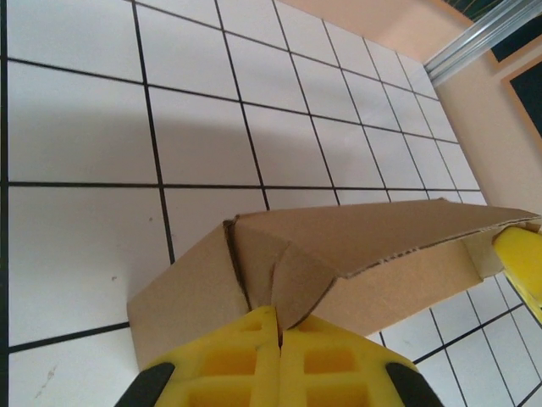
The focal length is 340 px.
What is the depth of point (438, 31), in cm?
62.5
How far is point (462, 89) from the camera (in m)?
0.68
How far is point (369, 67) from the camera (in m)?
0.56
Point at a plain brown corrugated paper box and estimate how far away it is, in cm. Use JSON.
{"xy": [320, 259], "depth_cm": 7.9}
